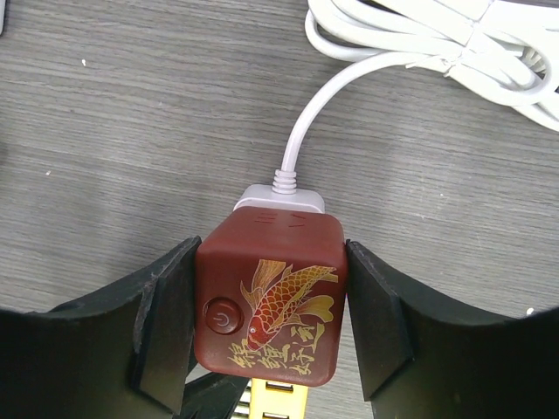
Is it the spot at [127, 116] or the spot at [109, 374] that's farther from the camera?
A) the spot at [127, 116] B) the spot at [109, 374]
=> A)
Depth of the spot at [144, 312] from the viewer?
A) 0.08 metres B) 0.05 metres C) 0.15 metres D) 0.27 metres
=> A)
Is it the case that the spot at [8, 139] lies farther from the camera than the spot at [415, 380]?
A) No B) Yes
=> B)
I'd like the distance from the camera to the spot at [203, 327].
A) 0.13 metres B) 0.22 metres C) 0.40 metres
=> A)
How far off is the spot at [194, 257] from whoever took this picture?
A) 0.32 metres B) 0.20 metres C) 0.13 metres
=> C)
